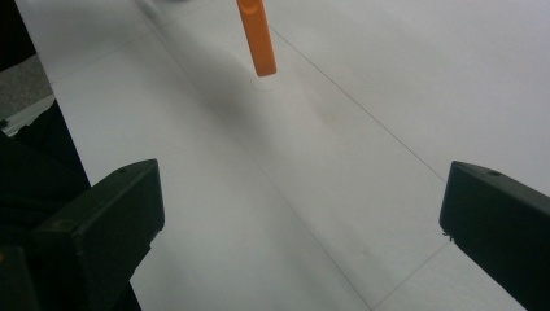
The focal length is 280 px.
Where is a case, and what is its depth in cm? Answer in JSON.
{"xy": [257, 34], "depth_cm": 13.6}
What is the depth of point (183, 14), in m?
0.292
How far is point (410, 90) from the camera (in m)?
0.224
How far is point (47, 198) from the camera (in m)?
0.211
